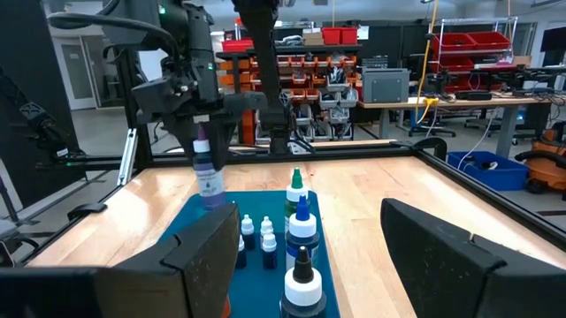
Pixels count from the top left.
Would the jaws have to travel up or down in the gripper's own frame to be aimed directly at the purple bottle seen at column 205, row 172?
Down.
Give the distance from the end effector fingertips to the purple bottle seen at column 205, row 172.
29.3cm.
